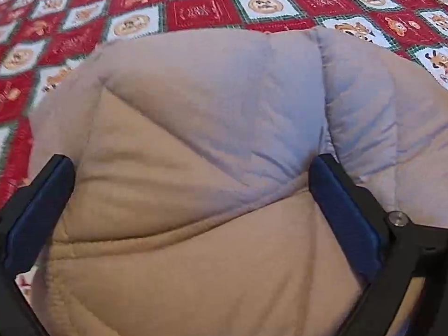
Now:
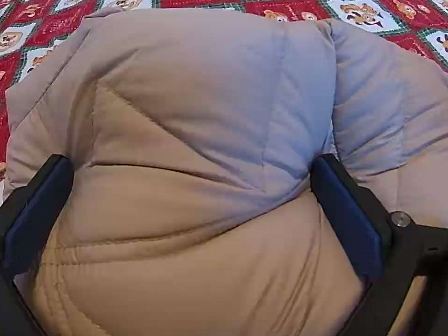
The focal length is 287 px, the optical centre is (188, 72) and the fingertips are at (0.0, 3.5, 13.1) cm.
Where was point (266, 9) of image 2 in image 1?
[266, 30]
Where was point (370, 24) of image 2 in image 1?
[362, 41]
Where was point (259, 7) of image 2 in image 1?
[259, 28]
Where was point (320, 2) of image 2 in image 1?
[316, 22]
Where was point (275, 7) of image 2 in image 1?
[273, 28]
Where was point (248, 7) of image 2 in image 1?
[249, 28]
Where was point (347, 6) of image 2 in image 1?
[341, 25]
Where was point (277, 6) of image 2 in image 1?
[276, 27]
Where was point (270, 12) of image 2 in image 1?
[270, 34]
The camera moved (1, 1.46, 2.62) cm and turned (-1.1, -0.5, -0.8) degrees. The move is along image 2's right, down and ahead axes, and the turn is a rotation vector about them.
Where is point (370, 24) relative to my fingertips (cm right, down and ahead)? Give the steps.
Match in image 1: (362, 41)
Lens distortion: too large to triangulate
Depth ≈ 25.6 cm
Right of the camera ≈ 19.2 cm
Down from the camera ≈ -5.1 cm
From the fingertips = (right, down, depth) - fingertips = (19.2, -5.1, 25.6) - (0.0, 3.5, 13.1) = (19.2, -8.6, 12.5) cm
Between the fingers? no
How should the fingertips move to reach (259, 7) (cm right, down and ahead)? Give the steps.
Match in image 1: (259, 28)
Lens distortion: too large to triangulate
Depth ≈ 28.5 cm
Right of the camera ≈ 7.3 cm
Down from the camera ≈ -6.8 cm
From the fingertips = (right, down, depth) - fingertips = (7.3, -6.8, 28.5) - (0.0, 3.5, 13.1) = (7.3, -10.3, 15.4) cm
Between the fingers? no
